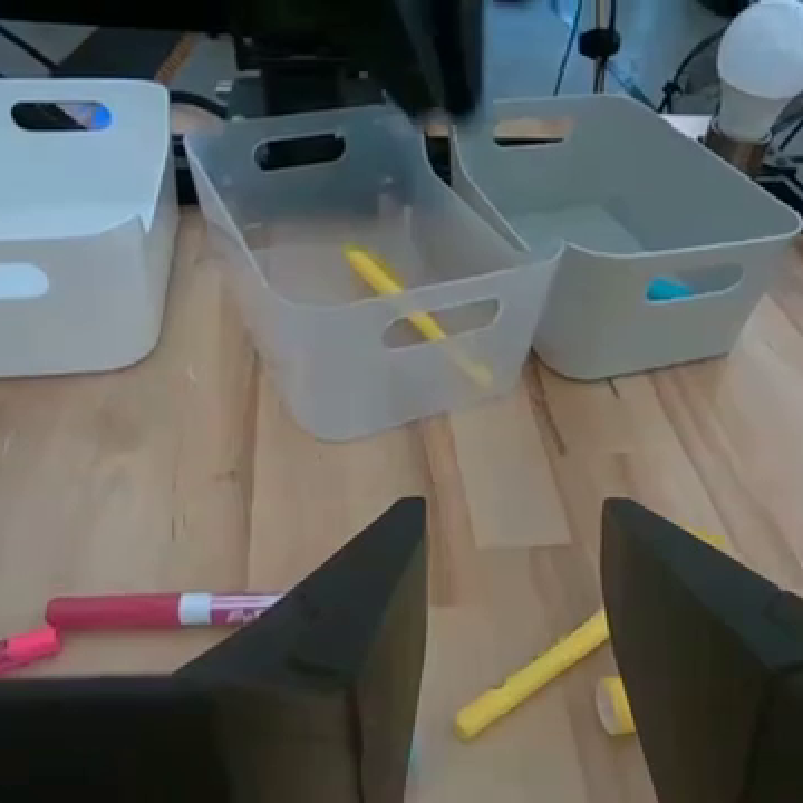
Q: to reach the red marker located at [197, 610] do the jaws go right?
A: no
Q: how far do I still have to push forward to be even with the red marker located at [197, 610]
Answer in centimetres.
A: 12.3 centimetres
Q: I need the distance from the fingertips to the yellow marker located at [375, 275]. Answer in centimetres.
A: 34.1 centimetres
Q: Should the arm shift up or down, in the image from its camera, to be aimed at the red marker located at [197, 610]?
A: down
